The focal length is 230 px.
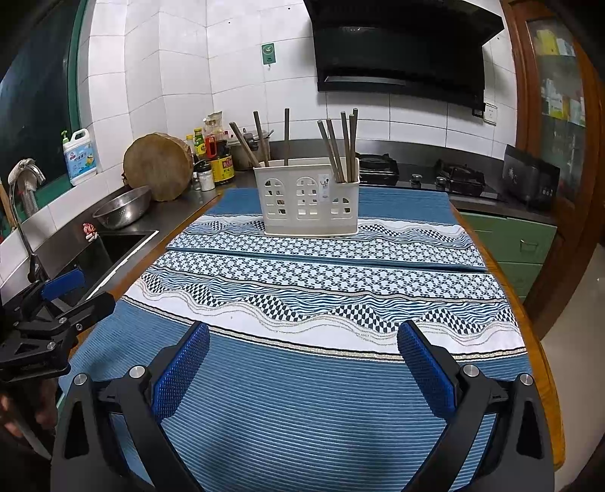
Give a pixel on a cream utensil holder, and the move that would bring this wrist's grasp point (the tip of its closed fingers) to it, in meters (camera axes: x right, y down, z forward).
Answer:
[308, 203], offset (0.012, -0.137, 0.294)

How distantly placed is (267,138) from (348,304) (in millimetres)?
1031

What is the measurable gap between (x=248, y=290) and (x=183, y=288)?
0.403ft

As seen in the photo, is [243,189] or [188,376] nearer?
[188,376]

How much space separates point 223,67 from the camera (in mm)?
945

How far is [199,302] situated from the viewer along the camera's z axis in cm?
33.3

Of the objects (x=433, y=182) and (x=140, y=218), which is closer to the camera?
(x=140, y=218)

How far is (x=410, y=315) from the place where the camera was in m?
0.279

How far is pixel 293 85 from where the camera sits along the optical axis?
98.1 centimetres

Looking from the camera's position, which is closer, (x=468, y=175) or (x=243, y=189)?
(x=243, y=189)

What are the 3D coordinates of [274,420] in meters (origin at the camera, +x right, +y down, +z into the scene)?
(-0.027, 0.161, 0.189)

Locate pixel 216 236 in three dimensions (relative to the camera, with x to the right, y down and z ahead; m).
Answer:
(-0.184, -0.045, 0.481)

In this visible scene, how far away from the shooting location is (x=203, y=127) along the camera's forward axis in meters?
1.037

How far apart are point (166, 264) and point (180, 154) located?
0.536 m

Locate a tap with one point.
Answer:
(14, 206)

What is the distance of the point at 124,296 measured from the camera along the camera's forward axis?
1.153ft

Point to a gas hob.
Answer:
(416, 170)

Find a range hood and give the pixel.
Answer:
[397,49]

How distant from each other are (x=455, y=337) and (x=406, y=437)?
14.5 cm

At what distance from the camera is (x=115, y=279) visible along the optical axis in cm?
42.5

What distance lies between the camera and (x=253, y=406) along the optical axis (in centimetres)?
20.2
